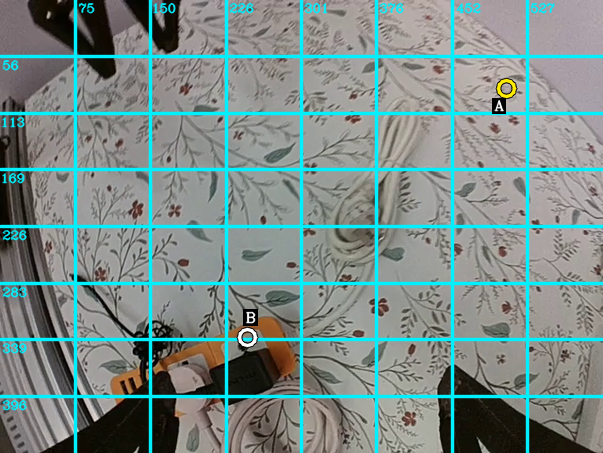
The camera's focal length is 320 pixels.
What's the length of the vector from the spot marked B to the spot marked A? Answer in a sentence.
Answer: The 3D distance between the spot marked B and the spot marked A comes to 0.44 m.
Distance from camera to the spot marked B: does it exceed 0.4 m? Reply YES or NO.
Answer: NO
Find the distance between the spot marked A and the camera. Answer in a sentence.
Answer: Seen from the camera, the spot marked A lies at a depth of 0.35 m.
